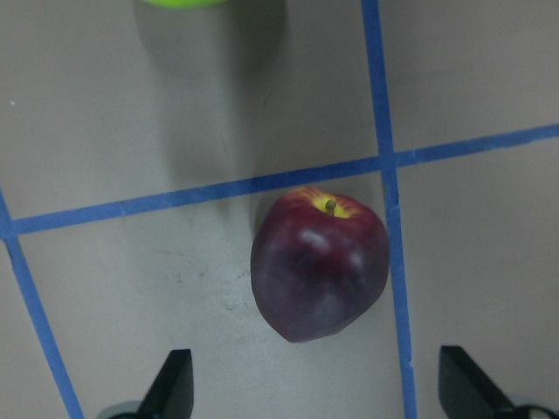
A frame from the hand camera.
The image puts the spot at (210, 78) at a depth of 9.3 inches.
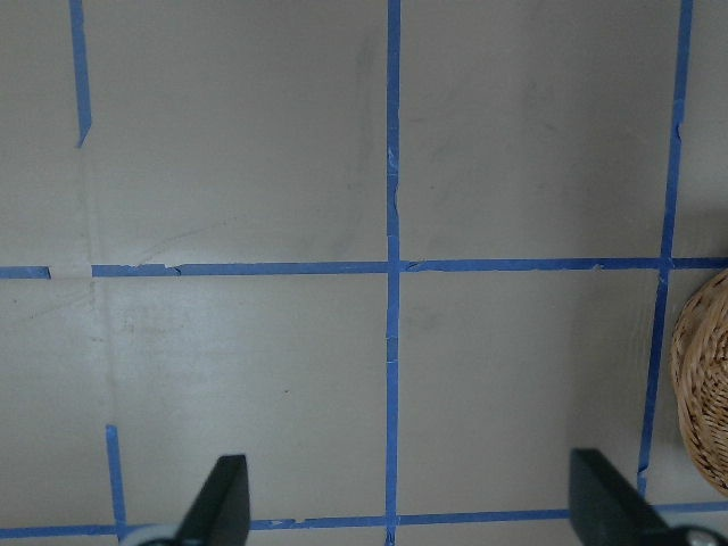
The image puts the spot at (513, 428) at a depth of 18.9 inches.
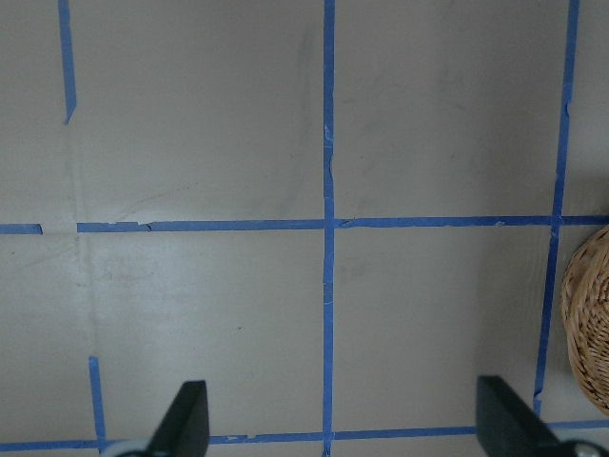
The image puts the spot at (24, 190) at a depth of 16.8 inches.
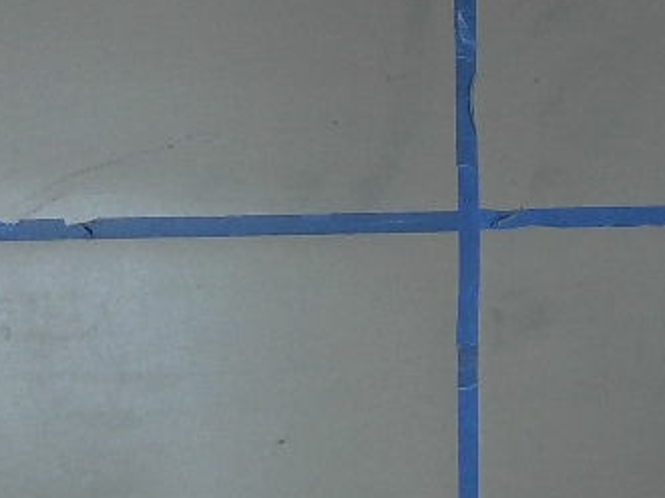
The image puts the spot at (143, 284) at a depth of 17.9 inches.
